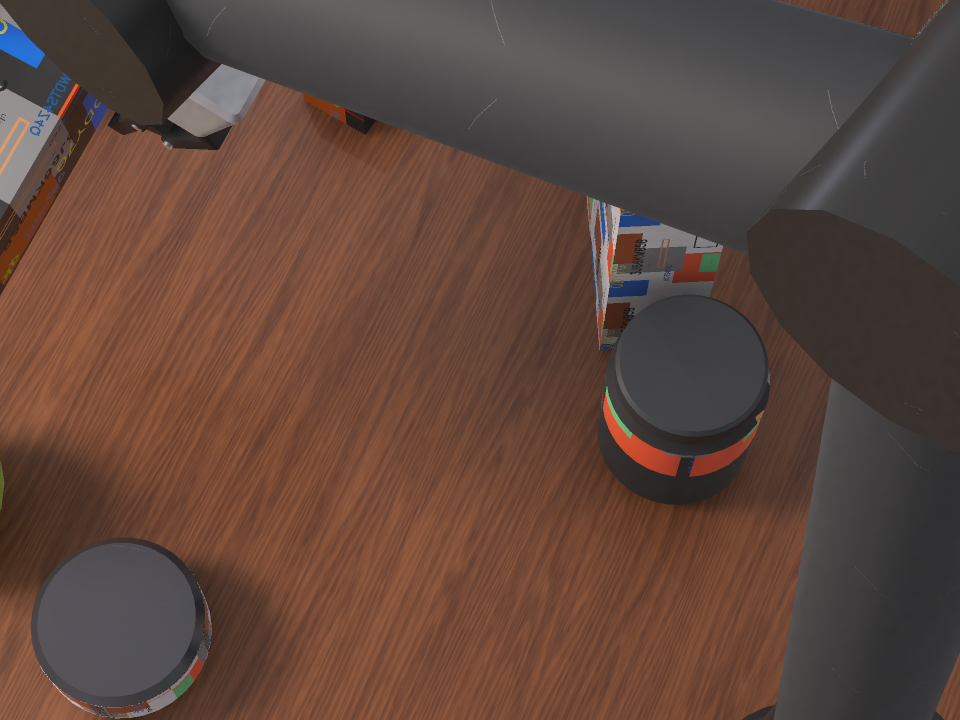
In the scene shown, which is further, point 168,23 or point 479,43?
point 168,23

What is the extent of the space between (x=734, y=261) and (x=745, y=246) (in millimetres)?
634

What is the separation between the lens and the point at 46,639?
3.199 feet

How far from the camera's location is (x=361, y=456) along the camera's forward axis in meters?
1.048

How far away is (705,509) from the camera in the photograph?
1.037m

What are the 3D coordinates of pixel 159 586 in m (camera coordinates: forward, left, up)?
(0.985, 0.157, -0.111)

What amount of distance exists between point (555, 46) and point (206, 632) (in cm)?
57.8

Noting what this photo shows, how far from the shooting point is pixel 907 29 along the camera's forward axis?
1144mm

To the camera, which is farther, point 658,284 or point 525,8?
point 658,284

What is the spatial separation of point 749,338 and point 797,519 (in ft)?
0.403

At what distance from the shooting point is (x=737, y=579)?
102.3 centimetres

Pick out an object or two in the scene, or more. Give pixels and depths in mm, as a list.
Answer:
- can [121,627]: 977 mm

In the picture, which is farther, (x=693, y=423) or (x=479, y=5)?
(x=693, y=423)

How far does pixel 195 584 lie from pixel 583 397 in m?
0.226

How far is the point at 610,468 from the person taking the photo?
3.398 ft

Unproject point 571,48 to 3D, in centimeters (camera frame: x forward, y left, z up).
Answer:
(46.9, -2.1, 7.3)

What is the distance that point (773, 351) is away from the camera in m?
1.070

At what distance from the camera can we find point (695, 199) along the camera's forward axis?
1.498 feet
